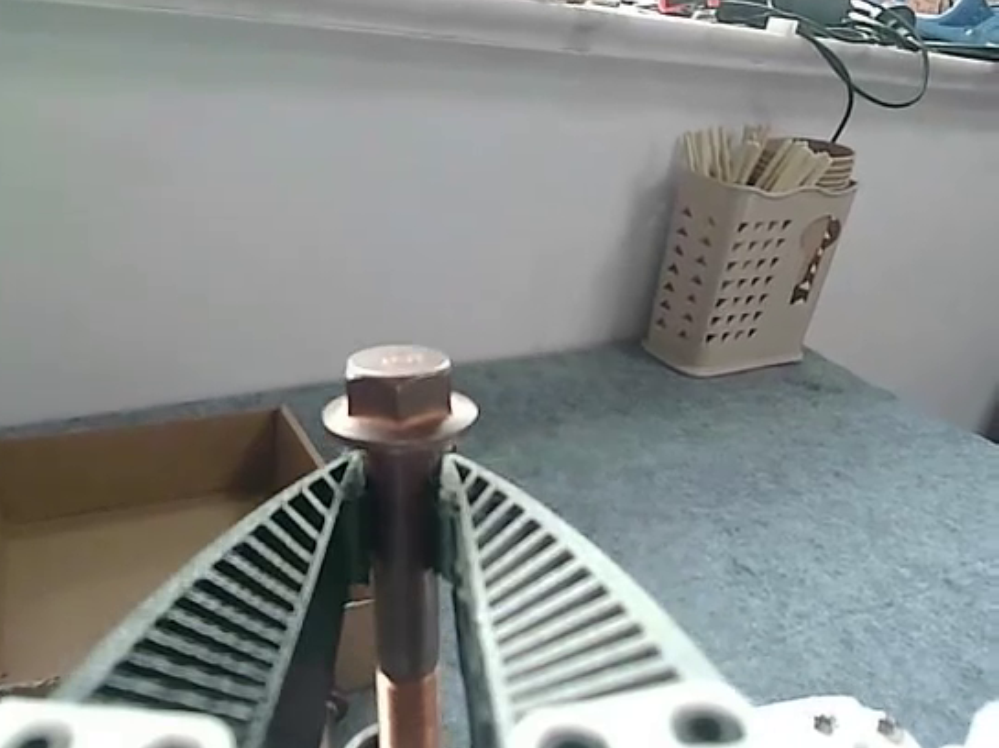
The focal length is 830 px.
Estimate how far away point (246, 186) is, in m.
0.498
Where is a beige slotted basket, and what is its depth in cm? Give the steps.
Pixel: (746, 250)
Edge pixels: (729, 371), (765, 191)
Apparent size = √((765 - 729)² + (371 - 191)²) = 184 px
True size ≈ 15.2 cm
Distance = focal length × true size / apparent size = 830 × 15.2 / 184 = 68.6 cm
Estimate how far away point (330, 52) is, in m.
0.489
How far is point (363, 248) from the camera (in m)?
0.555
